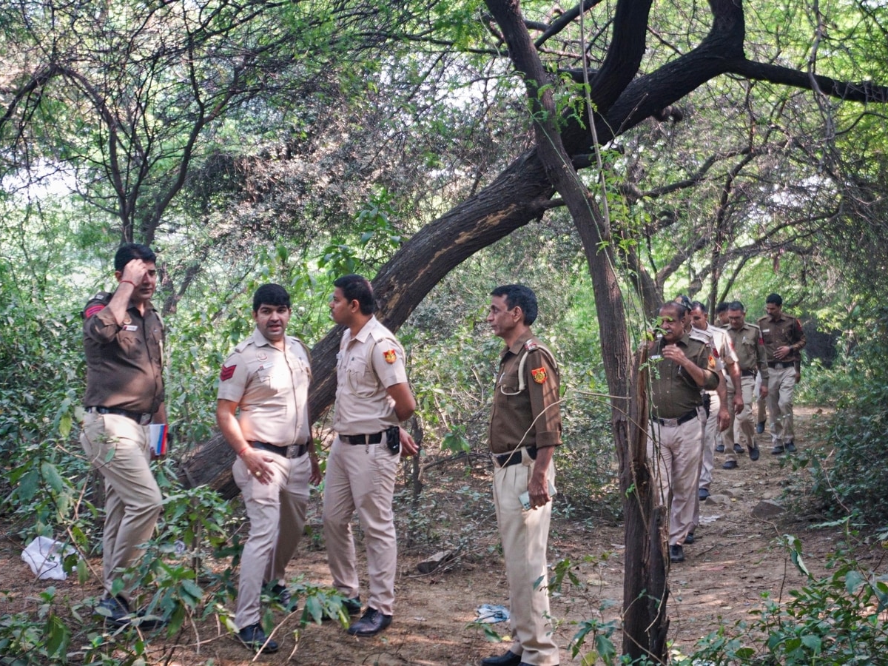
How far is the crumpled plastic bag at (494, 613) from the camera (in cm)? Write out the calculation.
Edges: (476, 612), (510, 615)
Actual span ≈ 20.8 cm
Span in the image = sqrt((510 - 476)^2 + (615 - 612)^2) = 34 px
Focal length ≈ 900 px
Distance from the camera = focal length * actual span / span in the image = 900 * 20.8 / 34 = 550.6 cm
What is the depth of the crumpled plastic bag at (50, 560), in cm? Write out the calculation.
Edges: (21, 557), (65, 572)
Actual span ≈ 29.5 cm
Span in the image = sqrt((65 - 21)^2 + (572 - 557)^2) = 46 px
Distance from the camera = focal length * actual span / span in the image = 900 * 29.5 / 46 = 577.2 cm
